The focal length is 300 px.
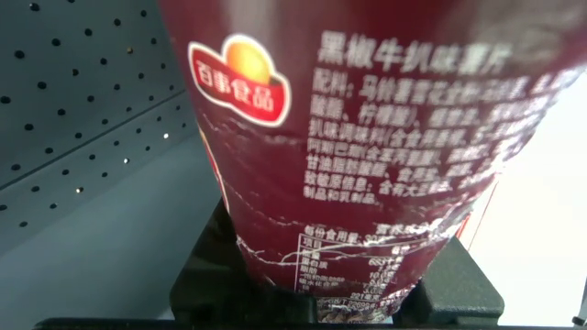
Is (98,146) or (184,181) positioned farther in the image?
(184,181)

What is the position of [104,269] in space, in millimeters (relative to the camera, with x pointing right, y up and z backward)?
(-198, -106, -311)

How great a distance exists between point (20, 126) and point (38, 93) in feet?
0.086

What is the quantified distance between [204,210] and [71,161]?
178mm

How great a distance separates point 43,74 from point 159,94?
9.3cm

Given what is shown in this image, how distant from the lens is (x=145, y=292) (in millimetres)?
369

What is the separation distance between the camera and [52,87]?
21.9 centimetres

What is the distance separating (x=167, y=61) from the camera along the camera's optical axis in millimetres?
286

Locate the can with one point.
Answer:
(368, 137)

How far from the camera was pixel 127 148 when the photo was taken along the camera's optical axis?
285 mm

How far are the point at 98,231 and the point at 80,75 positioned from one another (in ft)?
0.491

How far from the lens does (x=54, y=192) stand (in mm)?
248

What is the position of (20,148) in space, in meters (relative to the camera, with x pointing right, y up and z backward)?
(-0.201, 0.015, -0.219)

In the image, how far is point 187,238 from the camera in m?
0.398

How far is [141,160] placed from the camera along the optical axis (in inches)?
11.90

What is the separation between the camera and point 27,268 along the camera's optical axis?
0.253 meters
